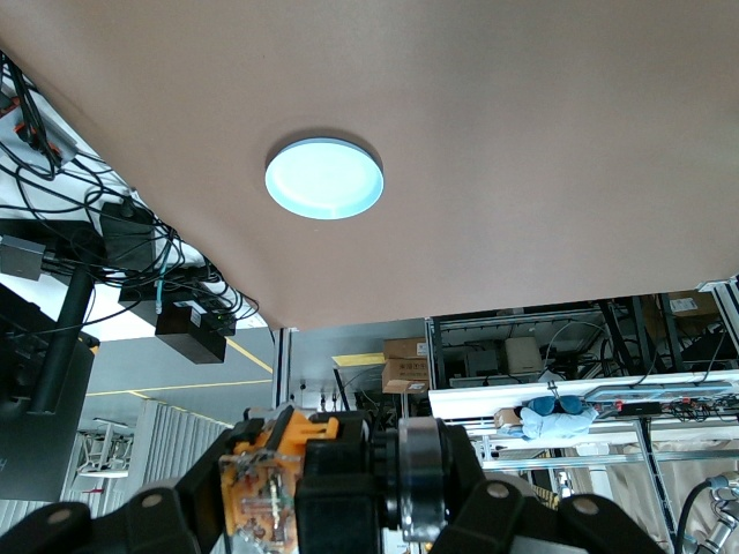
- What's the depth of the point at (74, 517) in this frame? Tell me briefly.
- The estimated depth of the point at (74, 517) from the camera is 10.1 cm.
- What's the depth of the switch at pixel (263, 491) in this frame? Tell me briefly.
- The estimated depth of the switch at pixel (263, 491) from the camera is 12.7 cm.
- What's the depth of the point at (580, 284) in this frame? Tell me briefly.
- The estimated depth of the point at (580, 284) from the camera is 106.7 cm.
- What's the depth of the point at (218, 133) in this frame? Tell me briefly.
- The estimated depth of the point at (218, 133) from the camera is 62.7 cm.
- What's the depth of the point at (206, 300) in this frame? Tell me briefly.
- The estimated depth of the point at (206, 300) from the camera is 106.6 cm.
